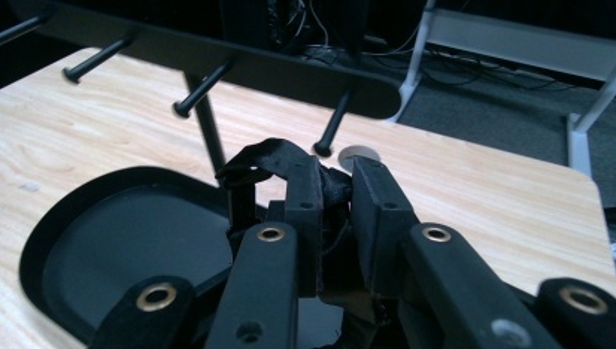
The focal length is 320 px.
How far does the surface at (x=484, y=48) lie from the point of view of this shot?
1364 mm

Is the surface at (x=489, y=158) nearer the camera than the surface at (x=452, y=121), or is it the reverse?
The surface at (x=489, y=158)

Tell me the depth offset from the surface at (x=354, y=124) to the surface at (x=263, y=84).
-254 mm

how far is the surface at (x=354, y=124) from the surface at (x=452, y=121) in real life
1170 mm

